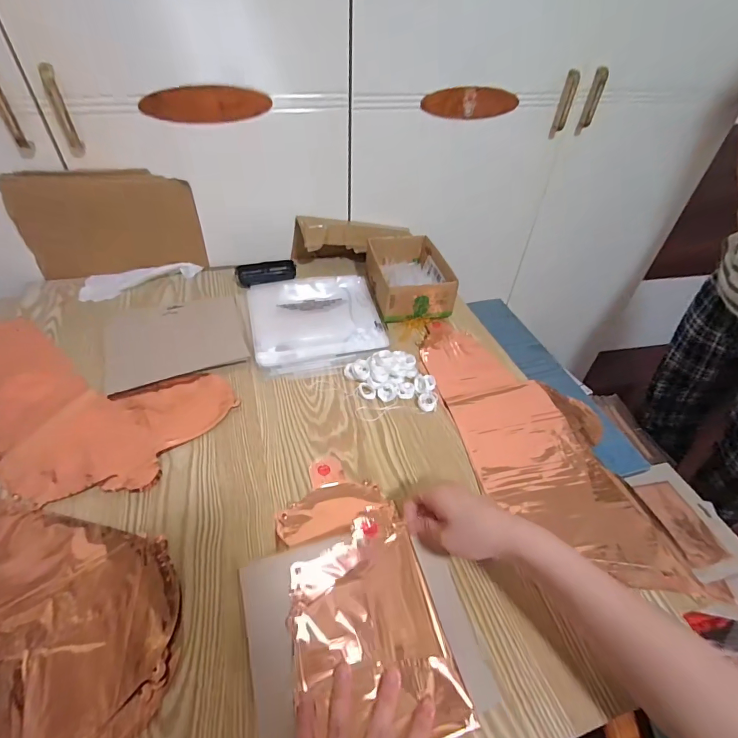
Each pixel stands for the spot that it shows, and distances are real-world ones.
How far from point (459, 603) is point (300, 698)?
0.157 metres

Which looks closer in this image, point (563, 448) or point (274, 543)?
point (274, 543)

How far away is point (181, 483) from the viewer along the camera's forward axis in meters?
0.460

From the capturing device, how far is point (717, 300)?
87.0cm

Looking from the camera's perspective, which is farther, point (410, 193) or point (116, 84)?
point (410, 193)

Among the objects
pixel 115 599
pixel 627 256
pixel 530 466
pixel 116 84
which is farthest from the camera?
pixel 627 256

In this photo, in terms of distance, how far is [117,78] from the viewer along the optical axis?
2.109ft

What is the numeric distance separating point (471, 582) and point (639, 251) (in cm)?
126.5

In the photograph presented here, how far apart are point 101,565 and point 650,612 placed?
476mm

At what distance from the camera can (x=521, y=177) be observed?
36.81 inches

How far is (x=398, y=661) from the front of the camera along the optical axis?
0.341 m

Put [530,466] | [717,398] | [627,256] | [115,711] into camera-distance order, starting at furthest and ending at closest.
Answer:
1. [627,256]
2. [717,398]
3. [530,466]
4. [115,711]

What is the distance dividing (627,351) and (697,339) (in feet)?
0.956

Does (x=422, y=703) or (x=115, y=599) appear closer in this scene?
(x=422, y=703)

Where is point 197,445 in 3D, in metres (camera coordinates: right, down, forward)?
(-0.213, 0.095, 0.498)

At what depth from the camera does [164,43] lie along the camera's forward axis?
67.0 cm

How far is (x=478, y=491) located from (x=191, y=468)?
1.113 feet

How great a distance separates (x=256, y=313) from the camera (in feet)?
2.224

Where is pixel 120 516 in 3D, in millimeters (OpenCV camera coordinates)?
(-264, 156, 425)

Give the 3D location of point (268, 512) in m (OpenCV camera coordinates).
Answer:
(-0.110, 0.158, 0.441)

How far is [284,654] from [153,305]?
22.90 inches

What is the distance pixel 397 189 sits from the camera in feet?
3.252

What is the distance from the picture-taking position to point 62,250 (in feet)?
2.349
